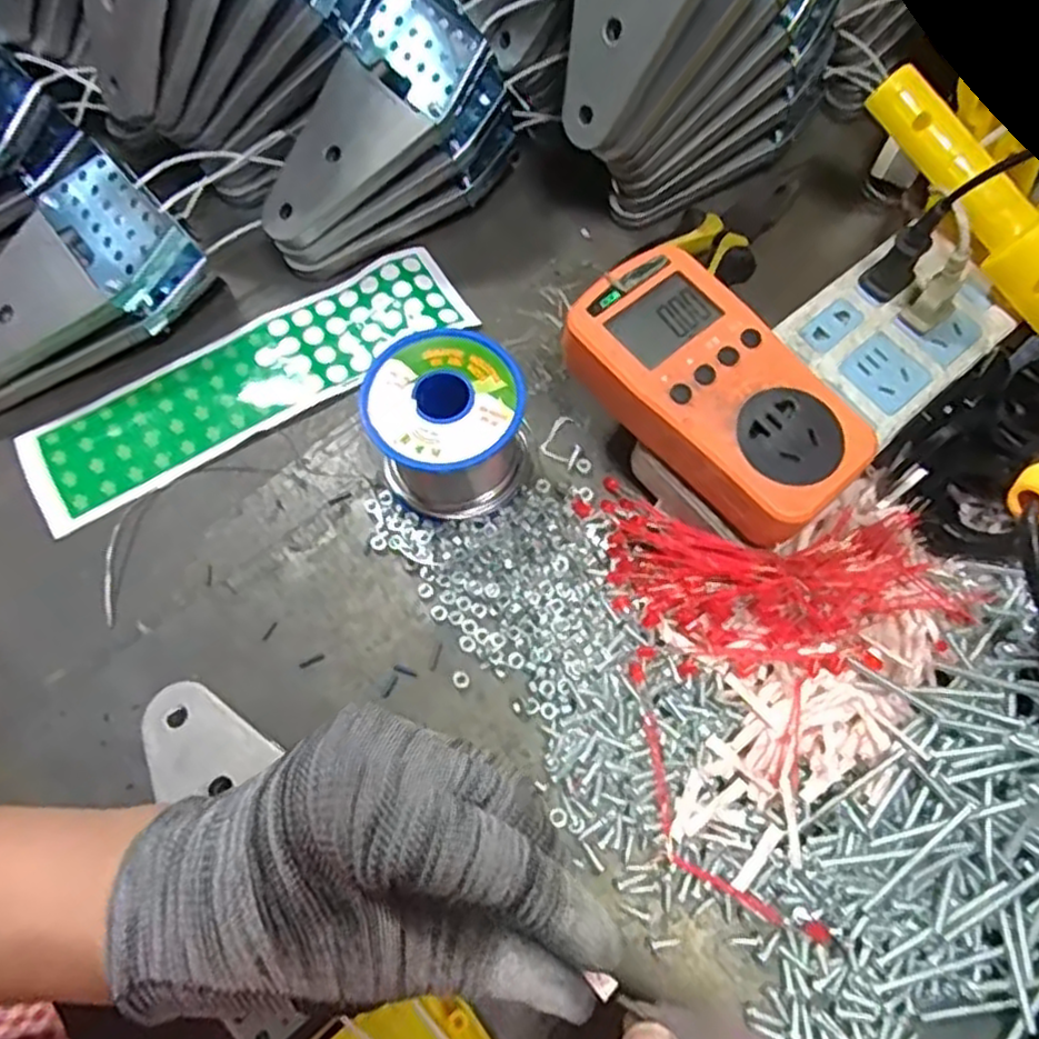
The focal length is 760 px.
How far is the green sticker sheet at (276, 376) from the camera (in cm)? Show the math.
Endpoints: (32, 493), (451, 281)
Physical size ≈ 23.5 cm
Size in pixels = √((451 - 32)² + (493 - 281)²) = 470 px
Depth = focal length × physical size / size in pixels = 760 × 23.5 / 470 = 38.0 cm
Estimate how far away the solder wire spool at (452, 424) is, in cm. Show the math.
Endpoints: (444, 328), (444, 522)
Physical size ≈ 8.6 cm
Size in pixels = 522 - 328 = 194 px
Depth = focal length × physical size / size in pixels = 760 × 8.6 / 194 = 33.7 cm
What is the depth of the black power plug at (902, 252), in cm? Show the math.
Endpoints: (944, 207), (868, 295)
Physical size ≈ 5.4 cm
Size in pixels = √((944 - 868)² + (295 - 207)²) = 116 px
Depth = focal length × physical size / size in pixels = 760 × 5.4 / 116 = 35.4 cm
